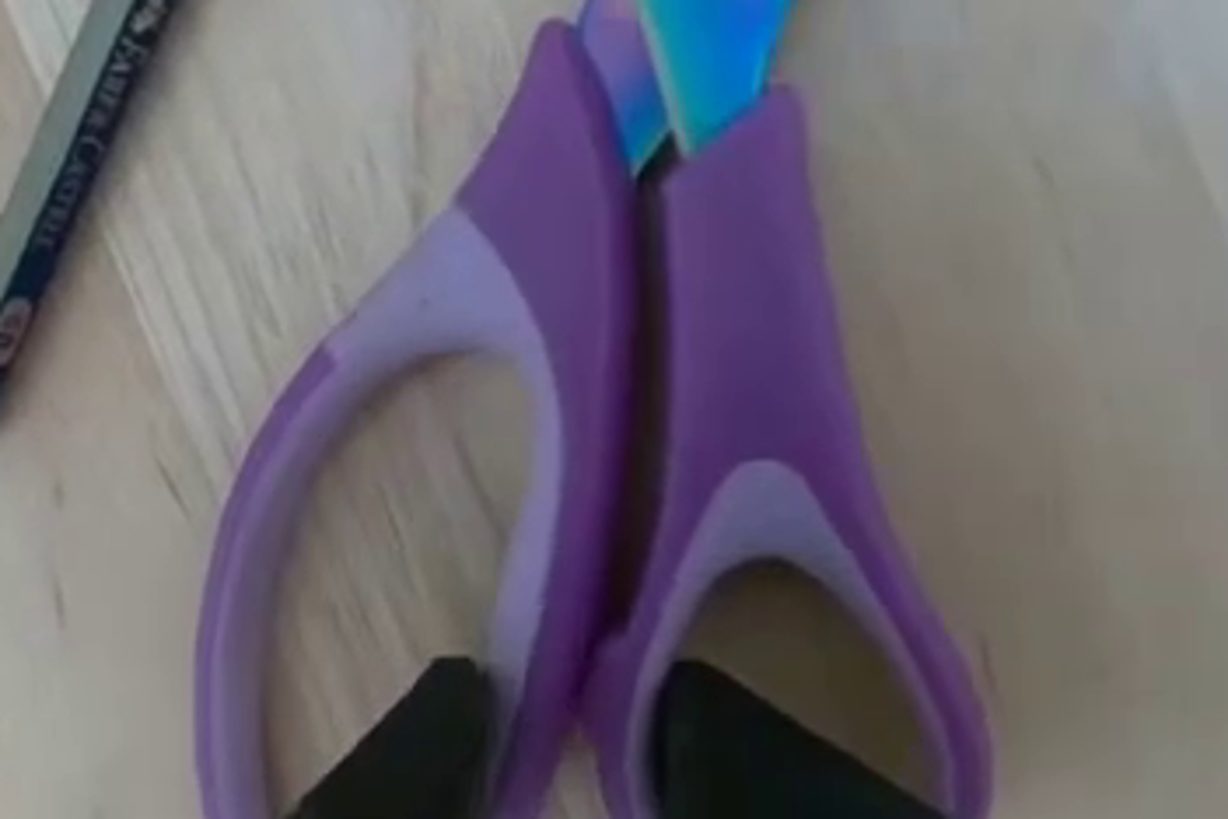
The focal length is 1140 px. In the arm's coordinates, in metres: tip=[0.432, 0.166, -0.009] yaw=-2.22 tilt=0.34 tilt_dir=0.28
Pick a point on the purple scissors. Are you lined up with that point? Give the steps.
Purple scissors: pixel (512, 285)
Spot straight below the gripper: (581, 715)
Offset right in the image ≈ -0.004 m
Offset up in the image ≈ 0.041 m
Image right, in the arm's axes = (cos(yaw), sin(yaw)) = (cos(-2.22), sin(-2.22)) = (-0.605, -0.797)
Image up, in the arm's axes = (-sin(yaw), cos(yaw)) = (0.797, -0.605)
Move = offset right × image right + offset up × image up = -0.004 × (-0.605, -0.797) + 0.041 × (0.797, -0.605) = (0.035, -0.022) m
Goal = tip + move = (0.432, 0.166) + (0.035, -0.022) = (0.467, 0.144) m
Distance to move = √(0.035² + (-0.022)²) = 0.041 m
Lined up (within 0.02 m)? 0.041 ≥ 0.02, so no
